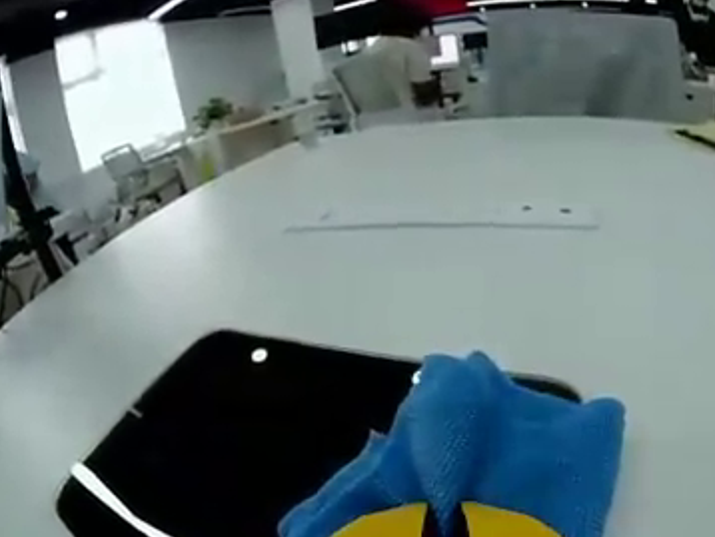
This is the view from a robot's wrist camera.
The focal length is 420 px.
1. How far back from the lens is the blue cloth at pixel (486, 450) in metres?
Around 0.12 meters
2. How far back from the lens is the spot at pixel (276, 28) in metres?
Around 5.47 meters
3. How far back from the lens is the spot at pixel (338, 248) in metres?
Around 0.35 meters
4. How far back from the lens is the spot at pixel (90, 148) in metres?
Around 3.89 meters
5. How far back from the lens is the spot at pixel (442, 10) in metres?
Around 2.33 meters
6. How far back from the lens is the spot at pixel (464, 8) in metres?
Around 2.26 meters
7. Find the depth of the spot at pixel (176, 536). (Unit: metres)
Around 0.13 meters
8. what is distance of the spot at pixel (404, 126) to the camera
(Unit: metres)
Around 0.93 meters
